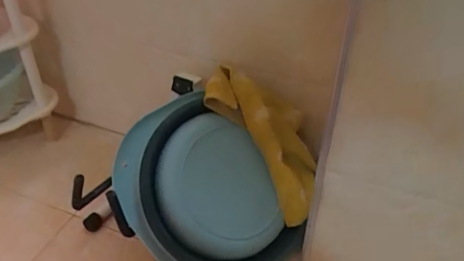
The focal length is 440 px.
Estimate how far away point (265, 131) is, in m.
0.80
